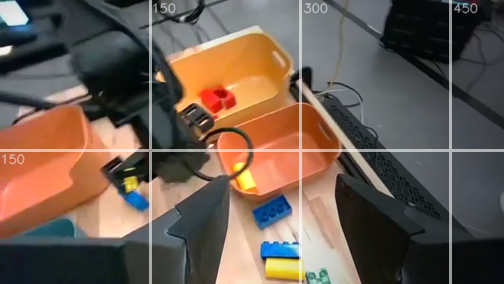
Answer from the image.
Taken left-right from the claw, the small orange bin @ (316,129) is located 11.2 cm right.
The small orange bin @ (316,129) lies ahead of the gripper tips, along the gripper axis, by 39.8 cm.
